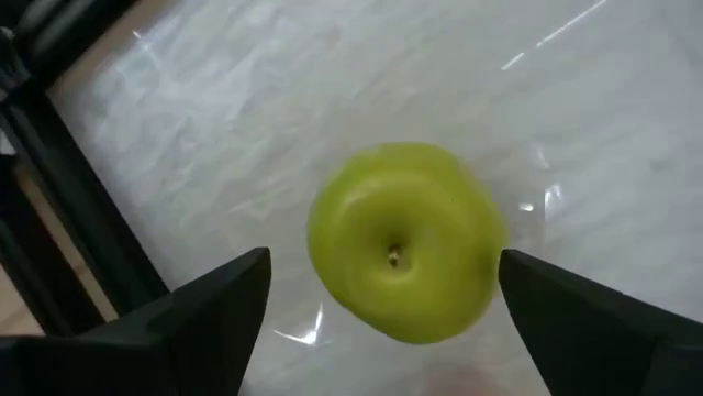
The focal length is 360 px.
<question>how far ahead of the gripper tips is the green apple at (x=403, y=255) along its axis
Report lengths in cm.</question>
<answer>Around 2.7 cm forward.</answer>
